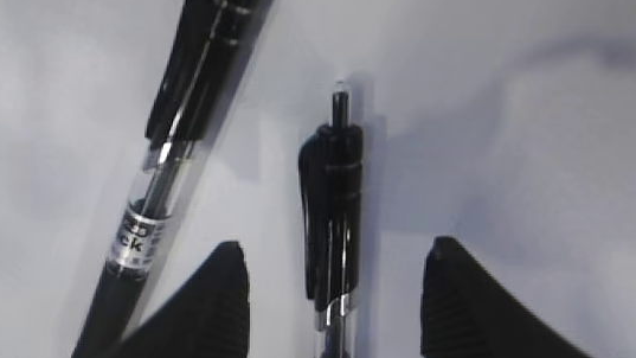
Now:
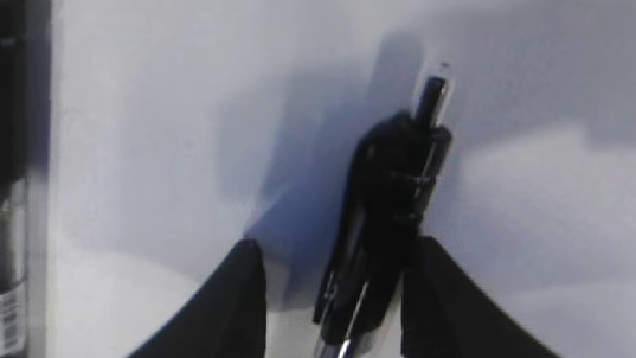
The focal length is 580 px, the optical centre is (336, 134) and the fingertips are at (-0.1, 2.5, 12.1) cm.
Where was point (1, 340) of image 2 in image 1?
[143, 256]
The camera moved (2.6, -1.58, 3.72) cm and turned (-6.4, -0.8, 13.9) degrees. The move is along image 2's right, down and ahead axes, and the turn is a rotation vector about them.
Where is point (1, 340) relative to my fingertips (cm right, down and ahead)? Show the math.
Match in image 1: (143, 256)
Lens distortion: small
Without the rotation = (143, 256) rotated by (6.4, 0.8, -13.9) degrees = (182, 230)
Parallax in x = 182 − 1 = 181 px
Pixels from centre = 182 − 336 = -154 px
Depth = (focal length × move right − pixels from centre × move ahead) / parallax = (580 × 2.6 − (-154) × 3.72) / 181 = (1508 − (-572.88)) / 181 = 2080.88 / 181 = 11.5 cm
Right of the camera = (x − centre x) × depth / focal length = (1 − 336) × 11.5 / 580 = -6.6 cm
Down from the camera = (y − centre y) × depth / focal length = (340 − 134) × 11.5 / 580 = 4.1 cm
From the fingertips = (right, down, depth) − fingertips = (-6.6, 4.1, 11.5) − (-0.1, 2.5, 12.1) = (-6.5, 1.6, -0.6) cm
Between the fingers? no
